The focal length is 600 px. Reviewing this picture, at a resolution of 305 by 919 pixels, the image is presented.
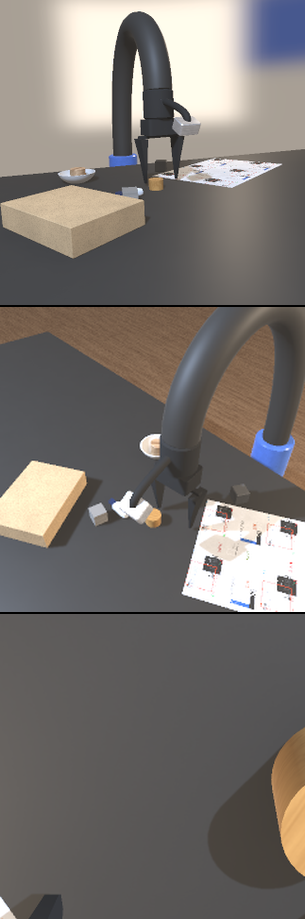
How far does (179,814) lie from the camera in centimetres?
13.9

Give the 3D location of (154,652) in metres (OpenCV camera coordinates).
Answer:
(0.000, -0.023, 0.121)

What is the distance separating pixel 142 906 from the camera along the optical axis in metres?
0.154

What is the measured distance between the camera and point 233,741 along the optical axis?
129 mm

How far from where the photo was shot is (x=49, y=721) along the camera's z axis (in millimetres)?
131

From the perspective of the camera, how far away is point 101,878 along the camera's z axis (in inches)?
5.92

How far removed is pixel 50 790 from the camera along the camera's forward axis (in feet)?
0.456

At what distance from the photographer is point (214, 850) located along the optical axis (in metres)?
0.144

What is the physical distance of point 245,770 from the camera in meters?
0.132

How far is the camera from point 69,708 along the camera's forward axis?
129mm
